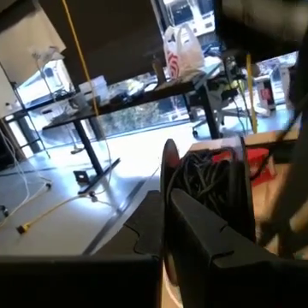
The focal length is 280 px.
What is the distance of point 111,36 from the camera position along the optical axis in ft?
10.539

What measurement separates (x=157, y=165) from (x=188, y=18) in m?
1.687

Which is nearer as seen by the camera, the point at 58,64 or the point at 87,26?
the point at 87,26

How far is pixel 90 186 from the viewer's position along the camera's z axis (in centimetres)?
292.6

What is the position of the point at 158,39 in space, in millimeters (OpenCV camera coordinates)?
(45, -1277, 3113)

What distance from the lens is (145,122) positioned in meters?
3.771

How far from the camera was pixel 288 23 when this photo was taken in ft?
0.433

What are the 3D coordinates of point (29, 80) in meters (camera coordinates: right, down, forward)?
(-1.730, -1.014, 3.717)

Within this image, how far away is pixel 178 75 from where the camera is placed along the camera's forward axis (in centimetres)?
217.1

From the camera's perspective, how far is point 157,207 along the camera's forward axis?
8.4 centimetres

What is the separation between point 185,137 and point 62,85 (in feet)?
5.847

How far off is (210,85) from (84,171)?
1.688 m

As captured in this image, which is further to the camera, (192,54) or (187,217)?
(192,54)

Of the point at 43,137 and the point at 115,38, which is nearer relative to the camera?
the point at 115,38

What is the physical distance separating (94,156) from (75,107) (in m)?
0.699

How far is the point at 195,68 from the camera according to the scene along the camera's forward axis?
7.203ft

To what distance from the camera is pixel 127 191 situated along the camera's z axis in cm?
259.3
